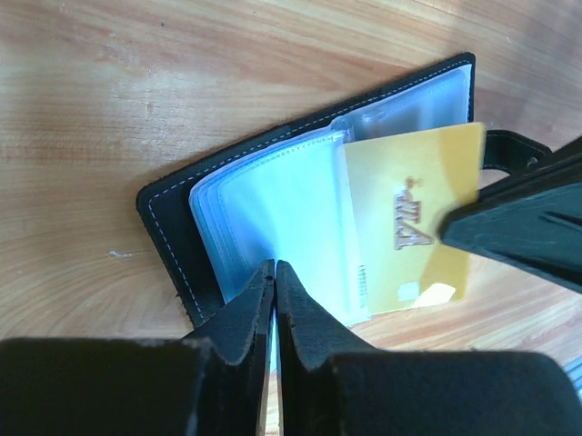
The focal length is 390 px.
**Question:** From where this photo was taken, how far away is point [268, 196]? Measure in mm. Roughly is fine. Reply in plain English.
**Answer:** That's 138mm.

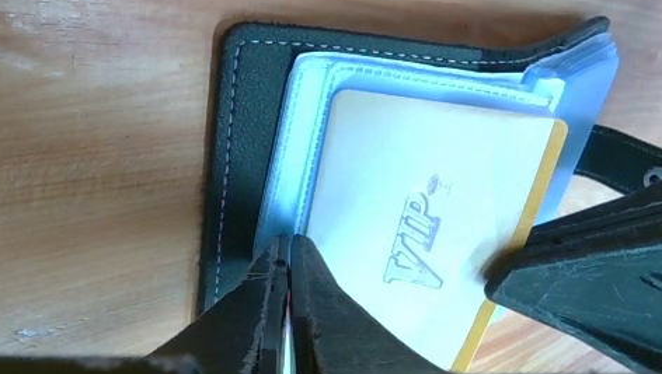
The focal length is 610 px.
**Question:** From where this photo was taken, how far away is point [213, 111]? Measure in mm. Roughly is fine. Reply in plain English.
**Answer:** That's 126mm.

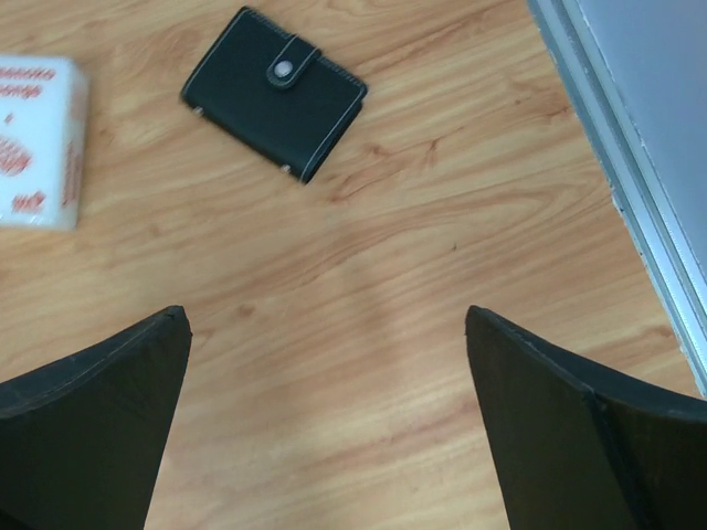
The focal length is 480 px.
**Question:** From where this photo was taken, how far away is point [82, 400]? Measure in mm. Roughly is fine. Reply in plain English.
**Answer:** That's 83mm.

